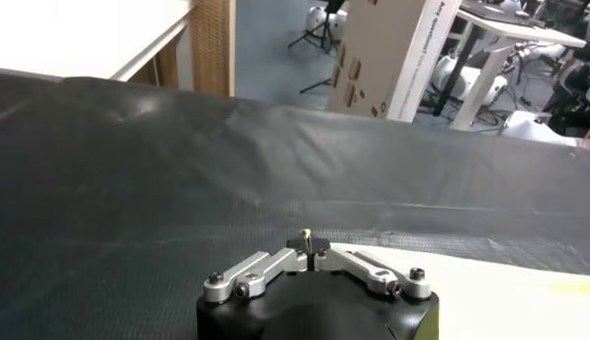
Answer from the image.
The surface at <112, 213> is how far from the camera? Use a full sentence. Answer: The surface at <112, 213> is at a depth of 220 mm.
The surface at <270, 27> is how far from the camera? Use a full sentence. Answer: The surface at <270, 27> is at a depth of 3593 mm.
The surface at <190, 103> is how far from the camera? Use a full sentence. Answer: The surface at <190, 103> is at a depth of 350 mm.
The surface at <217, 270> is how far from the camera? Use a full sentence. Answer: The surface at <217, 270> is at a depth of 199 mm.
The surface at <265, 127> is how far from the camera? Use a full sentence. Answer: The surface at <265, 127> is at a depth of 339 mm.
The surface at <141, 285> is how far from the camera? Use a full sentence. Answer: The surface at <141, 285> is at a depth of 183 mm.
